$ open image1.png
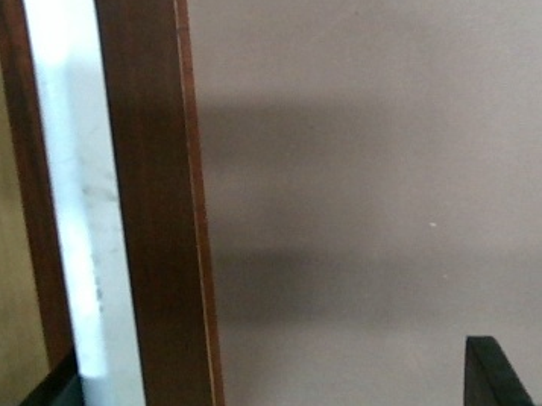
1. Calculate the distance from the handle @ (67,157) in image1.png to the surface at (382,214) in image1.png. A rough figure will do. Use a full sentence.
Measured in 3D, the distance from the handle @ (67,157) in image1.png to the surface at (382,214) in image1.png is 17 cm.
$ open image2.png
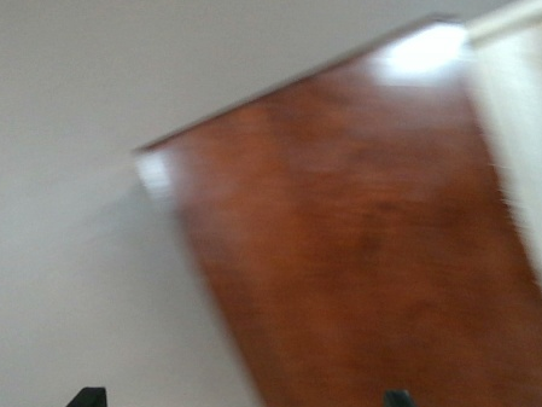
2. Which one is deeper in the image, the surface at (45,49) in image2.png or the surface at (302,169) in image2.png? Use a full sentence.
Between the surface at (302,169) in image2.png and the surface at (45,49) in image2.png, the one lying at greater depth is the surface at (45,49) in image2.png.
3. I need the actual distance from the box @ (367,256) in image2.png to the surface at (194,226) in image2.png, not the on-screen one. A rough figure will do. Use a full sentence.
A straight line from the box @ (367,256) in image2.png to the surface at (194,226) in image2.png would be 14 cm long.
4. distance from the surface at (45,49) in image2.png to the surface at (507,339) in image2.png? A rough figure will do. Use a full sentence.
The distance from the surface at (45,49) in image2.png to the surface at (507,339) in image2.png is 58 cm.
